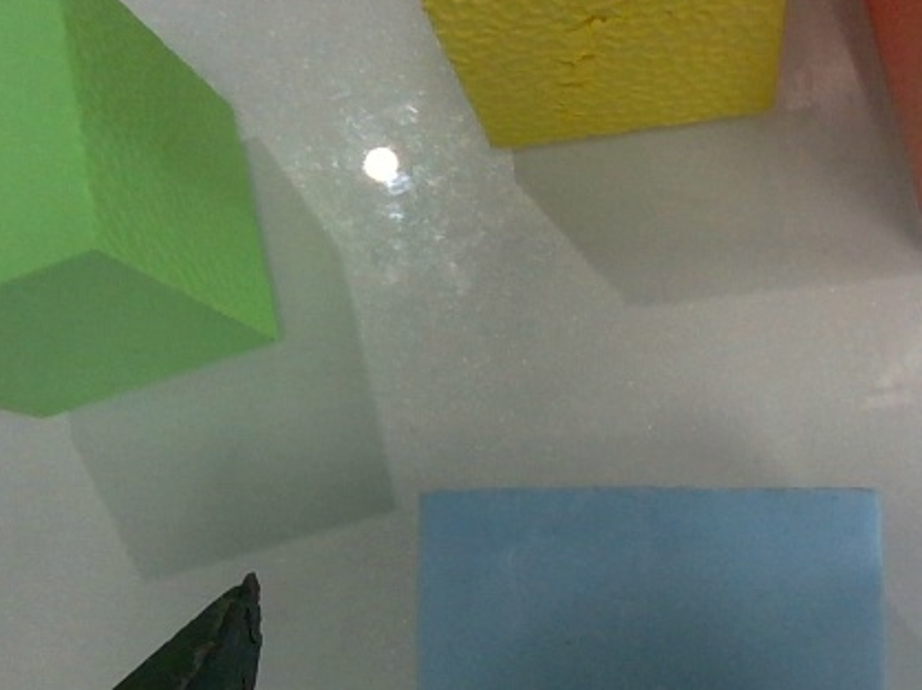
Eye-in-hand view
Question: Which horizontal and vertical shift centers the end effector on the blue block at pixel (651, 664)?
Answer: right 0.8 cm / down 1.0 cm

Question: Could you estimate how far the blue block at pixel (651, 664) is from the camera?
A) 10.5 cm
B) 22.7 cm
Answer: A) 10.5 cm

